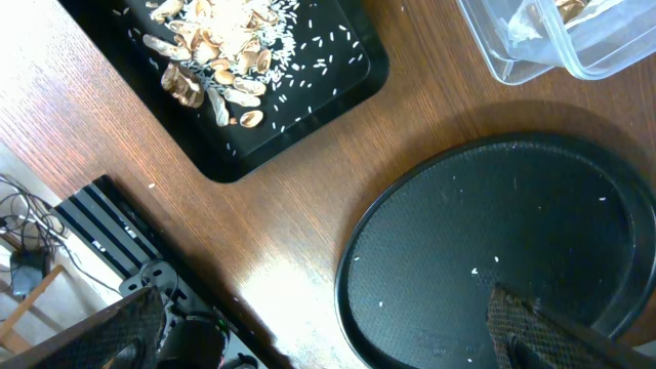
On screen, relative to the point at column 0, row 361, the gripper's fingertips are higher.
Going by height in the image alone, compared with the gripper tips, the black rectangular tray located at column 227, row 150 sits higher.
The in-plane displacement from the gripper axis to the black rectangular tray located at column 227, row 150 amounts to 10.1 cm to the left and 4.1 cm down.
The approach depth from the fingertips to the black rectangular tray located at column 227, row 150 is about 23.8 cm.
